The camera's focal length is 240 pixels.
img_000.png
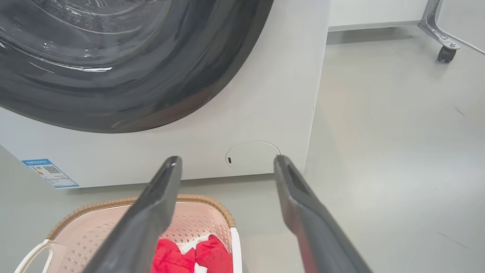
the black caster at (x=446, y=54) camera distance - 0.81 metres
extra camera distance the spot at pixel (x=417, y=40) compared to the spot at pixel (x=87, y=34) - 0.64 metres
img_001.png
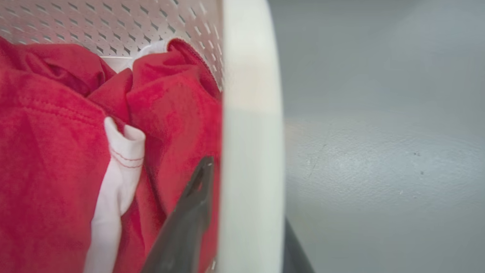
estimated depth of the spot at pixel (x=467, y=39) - 0.17 metres
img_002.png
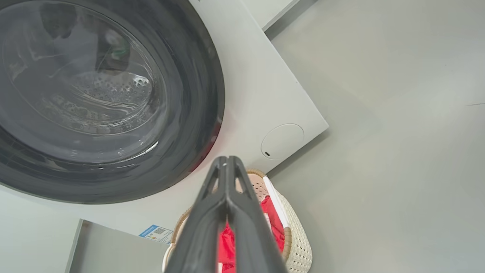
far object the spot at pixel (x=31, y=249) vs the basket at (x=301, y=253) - the spot at pixel (x=31, y=249)
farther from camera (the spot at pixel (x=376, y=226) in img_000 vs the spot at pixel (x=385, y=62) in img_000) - the spot at pixel (x=385, y=62) in img_000
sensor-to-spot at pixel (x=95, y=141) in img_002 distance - 0.48 metres
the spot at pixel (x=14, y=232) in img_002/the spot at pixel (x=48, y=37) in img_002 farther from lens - the spot at pixel (x=14, y=232) in img_002
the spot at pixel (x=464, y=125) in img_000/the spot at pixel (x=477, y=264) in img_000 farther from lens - the spot at pixel (x=464, y=125) in img_000
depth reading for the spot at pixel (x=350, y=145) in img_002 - 0.56 metres
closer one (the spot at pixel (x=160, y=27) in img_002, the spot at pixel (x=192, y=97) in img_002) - the spot at pixel (x=160, y=27) in img_002
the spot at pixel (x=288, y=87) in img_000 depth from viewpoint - 0.37 metres
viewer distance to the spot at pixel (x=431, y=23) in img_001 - 0.18 metres
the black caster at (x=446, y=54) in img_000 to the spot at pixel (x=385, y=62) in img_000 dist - 0.18 metres
